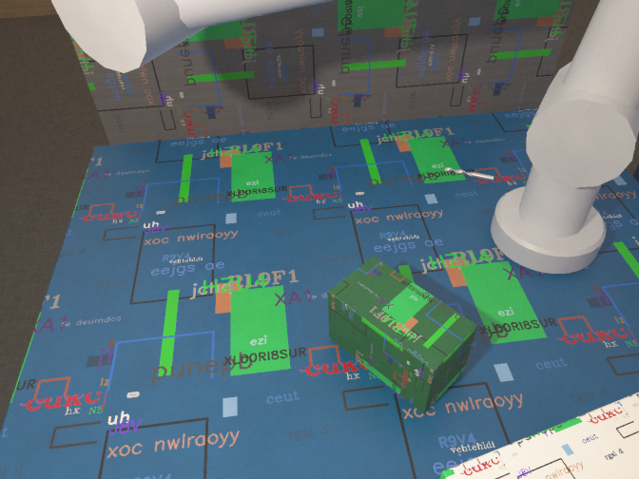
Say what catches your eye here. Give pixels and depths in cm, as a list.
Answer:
- box [399, 332]: 43.9 cm

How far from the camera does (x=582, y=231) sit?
1.878ft

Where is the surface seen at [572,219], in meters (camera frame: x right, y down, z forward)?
(0.268, -0.022, 0.547)

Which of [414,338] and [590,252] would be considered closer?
[414,338]

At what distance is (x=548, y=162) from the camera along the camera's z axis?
0.50m

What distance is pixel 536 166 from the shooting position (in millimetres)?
506

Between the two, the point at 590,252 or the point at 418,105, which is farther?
the point at 418,105

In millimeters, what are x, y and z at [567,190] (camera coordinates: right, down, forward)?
(250, -49, 523)

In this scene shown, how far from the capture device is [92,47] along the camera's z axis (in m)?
0.41

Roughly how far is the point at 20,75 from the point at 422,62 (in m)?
2.13

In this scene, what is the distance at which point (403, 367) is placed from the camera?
44.4cm

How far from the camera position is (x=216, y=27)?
0.77 m

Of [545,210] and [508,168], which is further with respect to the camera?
[508,168]

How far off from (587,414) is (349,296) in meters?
0.24

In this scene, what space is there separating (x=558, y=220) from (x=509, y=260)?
7.2 centimetres

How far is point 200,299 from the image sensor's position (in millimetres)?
564

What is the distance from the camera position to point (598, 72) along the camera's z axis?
44.1 cm

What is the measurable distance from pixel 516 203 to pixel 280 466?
0.39m
